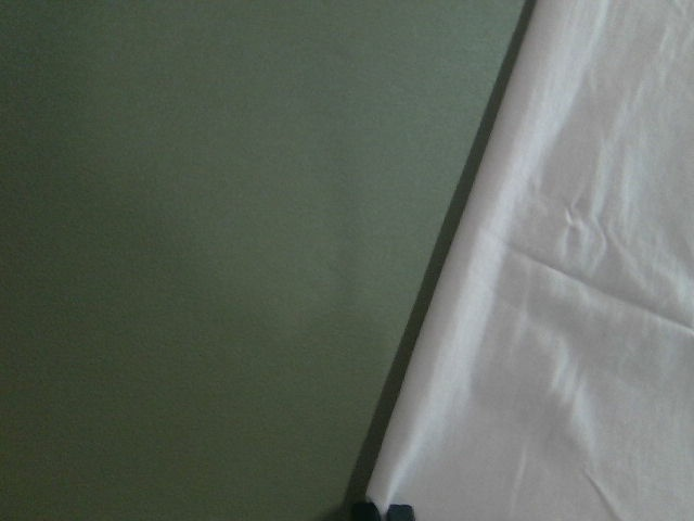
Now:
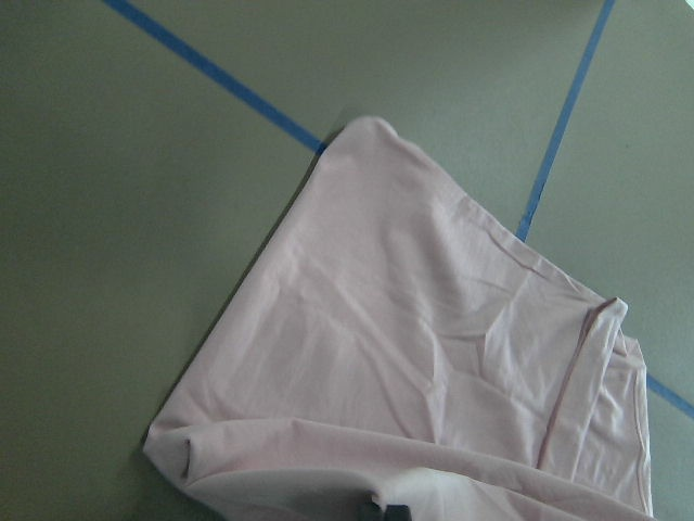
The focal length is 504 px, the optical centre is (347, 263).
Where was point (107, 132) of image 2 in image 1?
out of view
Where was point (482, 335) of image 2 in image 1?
out of view
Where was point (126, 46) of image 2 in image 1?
out of view
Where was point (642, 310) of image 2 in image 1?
out of view
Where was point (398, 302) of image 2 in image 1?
out of view
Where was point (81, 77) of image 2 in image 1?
out of view
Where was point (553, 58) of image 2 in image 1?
out of view
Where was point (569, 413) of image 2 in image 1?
out of view
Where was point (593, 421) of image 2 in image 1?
out of view
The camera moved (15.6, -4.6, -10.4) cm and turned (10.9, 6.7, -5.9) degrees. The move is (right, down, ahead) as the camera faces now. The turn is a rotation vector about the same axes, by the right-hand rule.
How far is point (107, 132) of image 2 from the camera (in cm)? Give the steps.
Match in image 1: out of view, so can't triangulate
Depth by eye ≈ 29.6 cm
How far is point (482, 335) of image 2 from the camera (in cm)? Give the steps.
Match in image 1: out of view, so can't triangulate
Depth by eye ≈ 37.2 cm
